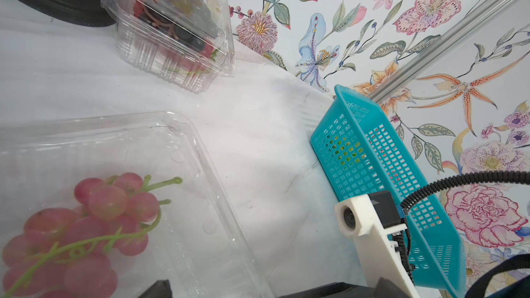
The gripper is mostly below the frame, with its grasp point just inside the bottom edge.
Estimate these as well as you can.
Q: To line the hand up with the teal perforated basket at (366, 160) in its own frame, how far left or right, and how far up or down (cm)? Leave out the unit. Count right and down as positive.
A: [14.5, 4.6]
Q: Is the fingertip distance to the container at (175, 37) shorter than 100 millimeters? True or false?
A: False.
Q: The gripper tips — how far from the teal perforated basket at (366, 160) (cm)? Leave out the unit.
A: 28.8
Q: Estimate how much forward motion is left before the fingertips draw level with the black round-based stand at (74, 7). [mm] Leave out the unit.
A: 193
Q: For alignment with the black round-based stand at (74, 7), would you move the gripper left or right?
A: left
